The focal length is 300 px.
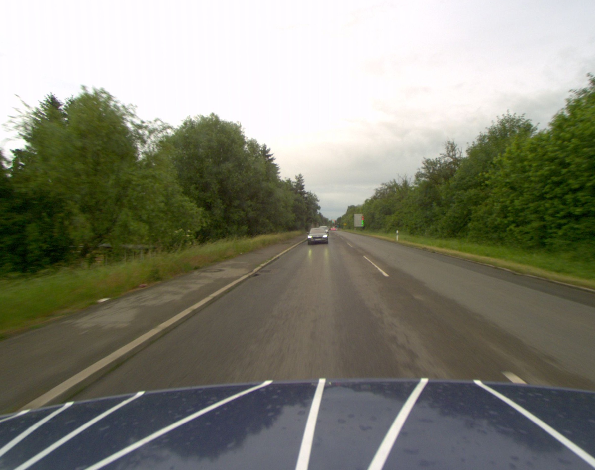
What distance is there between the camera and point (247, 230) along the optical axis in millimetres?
25351

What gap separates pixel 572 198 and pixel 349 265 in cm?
932

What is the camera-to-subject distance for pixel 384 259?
13843mm

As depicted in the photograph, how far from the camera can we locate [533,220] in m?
13.5

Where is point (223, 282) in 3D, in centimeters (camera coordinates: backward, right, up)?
(-914, -213, -138)

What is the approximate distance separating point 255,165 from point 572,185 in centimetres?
2116

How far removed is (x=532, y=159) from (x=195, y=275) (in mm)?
15135

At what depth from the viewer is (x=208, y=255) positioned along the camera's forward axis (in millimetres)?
13071

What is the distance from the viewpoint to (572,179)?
11.7 m

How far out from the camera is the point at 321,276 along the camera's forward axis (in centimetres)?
997

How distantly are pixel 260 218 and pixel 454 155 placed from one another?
19910mm

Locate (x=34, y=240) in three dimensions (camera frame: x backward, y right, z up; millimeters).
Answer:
(-11009, -8799, -183)

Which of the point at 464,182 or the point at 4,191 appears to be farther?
the point at 464,182

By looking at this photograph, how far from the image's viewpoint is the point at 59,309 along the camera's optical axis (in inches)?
236

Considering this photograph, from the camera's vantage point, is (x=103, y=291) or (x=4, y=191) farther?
(x=4, y=191)

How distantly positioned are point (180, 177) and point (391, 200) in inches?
1488

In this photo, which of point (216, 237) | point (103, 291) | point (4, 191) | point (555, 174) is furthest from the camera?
point (216, 237)

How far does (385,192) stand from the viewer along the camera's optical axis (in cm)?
6186

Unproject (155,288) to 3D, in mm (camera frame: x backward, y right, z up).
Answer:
(-8326, -3686, -1399)

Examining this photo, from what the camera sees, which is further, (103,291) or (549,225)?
(549,225)

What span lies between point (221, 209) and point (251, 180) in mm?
3469

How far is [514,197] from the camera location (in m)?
16.1

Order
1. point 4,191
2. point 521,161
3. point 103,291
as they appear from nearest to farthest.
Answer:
point 103,291, point 4,191, point 521,161
